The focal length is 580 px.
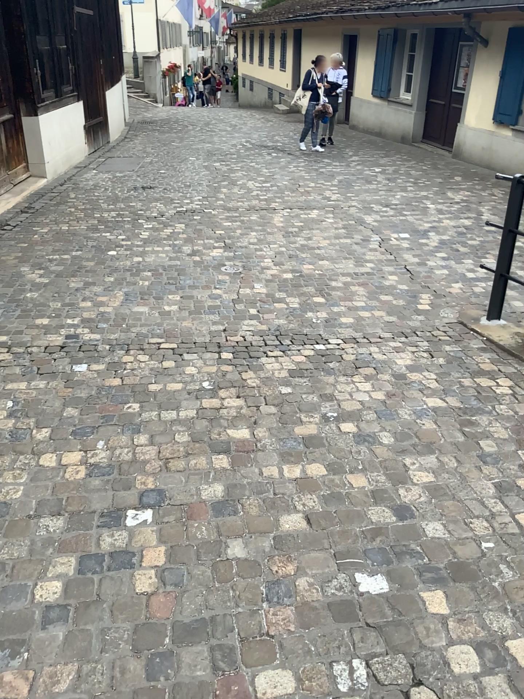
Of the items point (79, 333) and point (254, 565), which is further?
point (79, 333)

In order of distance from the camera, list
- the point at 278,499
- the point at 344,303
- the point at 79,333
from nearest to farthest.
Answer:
the point at 278,499, the point at 79,333, the point at 344,303

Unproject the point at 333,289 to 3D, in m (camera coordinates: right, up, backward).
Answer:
(0.56, 0.41, -4.49)

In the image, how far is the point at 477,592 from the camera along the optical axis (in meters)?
1.81

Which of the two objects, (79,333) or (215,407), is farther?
(79,333)

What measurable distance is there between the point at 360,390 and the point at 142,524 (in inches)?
55.8

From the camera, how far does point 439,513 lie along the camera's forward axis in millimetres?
2164

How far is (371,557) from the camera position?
1951 mm

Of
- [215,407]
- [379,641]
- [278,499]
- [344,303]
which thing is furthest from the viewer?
[344,303]

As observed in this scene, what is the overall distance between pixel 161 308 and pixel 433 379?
192cm

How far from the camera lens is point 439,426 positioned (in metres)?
2.75

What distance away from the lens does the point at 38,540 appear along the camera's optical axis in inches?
78.9

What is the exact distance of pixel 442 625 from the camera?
170 centimetres

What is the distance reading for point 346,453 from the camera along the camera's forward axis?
8.29ft

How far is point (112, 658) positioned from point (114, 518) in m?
0.57

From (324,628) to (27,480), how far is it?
1.31 metres

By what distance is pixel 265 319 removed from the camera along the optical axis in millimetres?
3943

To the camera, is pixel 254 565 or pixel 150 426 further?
pixel 150 426

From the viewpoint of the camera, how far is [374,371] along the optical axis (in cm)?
327

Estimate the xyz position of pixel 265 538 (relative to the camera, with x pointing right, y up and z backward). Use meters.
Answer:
(0.01, -0.69, -2.03)

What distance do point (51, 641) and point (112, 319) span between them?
2.48 meters

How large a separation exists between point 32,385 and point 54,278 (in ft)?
5.77

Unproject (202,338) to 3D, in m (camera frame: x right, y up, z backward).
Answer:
(-0.37, 0.02, -3.63)
